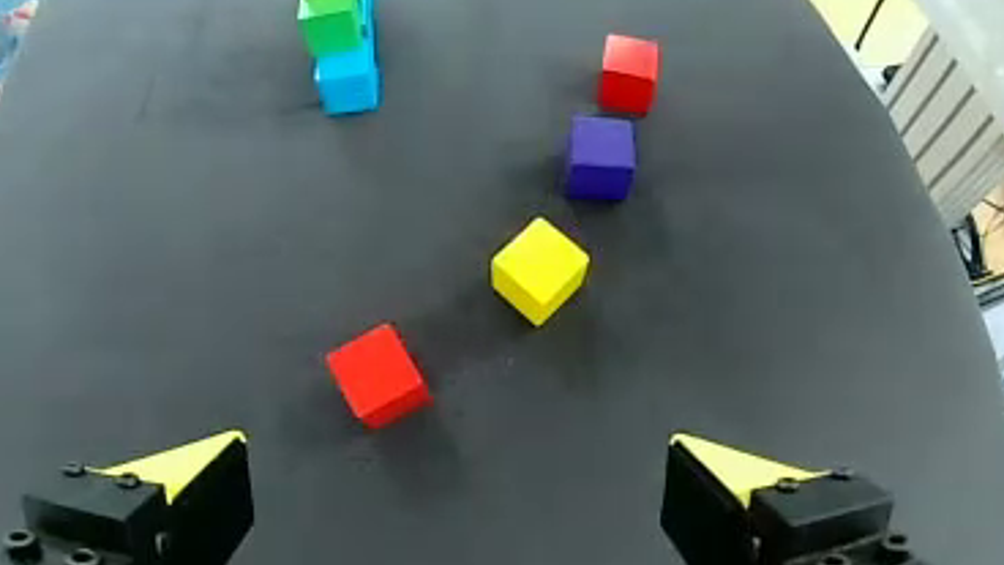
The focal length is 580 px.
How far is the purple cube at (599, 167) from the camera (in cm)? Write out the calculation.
Physical size ≈ 3.9 cm
Opposite edges: (597, 197), (605, 118)
Apparent size = √((605 - 597)² + (197 - 118)²) = 79 px
Distance from the camera = focal length × physical size / apparent size = 580 × 3.9 / 79 = 28.6 cm
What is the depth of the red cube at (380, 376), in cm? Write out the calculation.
Physical size ≈ 3.1 cm
Opposite edges: (344, 397), (411, 360)
Apparent size = √((411 - 344)² + (397 - 360)²) = 77 px
Distance from the camera = focal length × physical size / apparent size = 580 × 3.1 / 77 = 23.4 cm
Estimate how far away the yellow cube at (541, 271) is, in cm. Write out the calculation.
Physical size ≈ 3.4 cm
Opposite edges: (510, 240), (566, 296)
Apparent size = √((566 - 510)² + (296 - 240)²) = 79 px
Distance from the camera = focal length × physical size / apparent size = 580 × 3.4 / 79 = 25.0 cm
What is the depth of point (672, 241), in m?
0.273
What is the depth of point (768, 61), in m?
0.328
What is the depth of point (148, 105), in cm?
34.7
